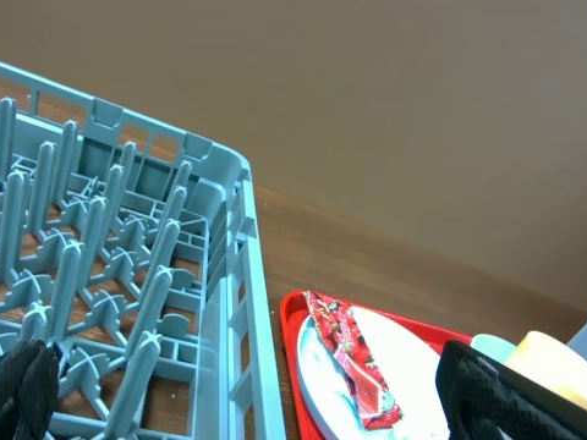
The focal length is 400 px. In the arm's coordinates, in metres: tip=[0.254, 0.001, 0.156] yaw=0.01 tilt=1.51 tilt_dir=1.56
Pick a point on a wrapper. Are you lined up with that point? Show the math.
Wrapper: at (351, 359)
Where the gripper would land, going straight down: below the image
Error right in the image ~ 0.152 m
Error up in the image ~ 0.164 m
Image right, in the arm's axes = (cos(yaw), sin(yaw)) = (cos(0.01), sin(0.01)) = (1.000, 0.010)
Image up, in the arm's axes = (-sin(yaw), cos(yaw)) = (-0.010, 1.000)
Move = error right * image right + error up * image up = 0.152 * (1.000, 0.010) + 0.164 * (-0.010, 1.000) = (0.150, 0.166) m
New position = tip + move = (0.254, 0.001) + (0.150, 0.166) = (0.404, 0.167) m
Length of the move = sqrt(0.150**2 + 0.166**2) = 0.224 m
Lined up (within 0.02 m)? 0.224 >= 0.02, so no
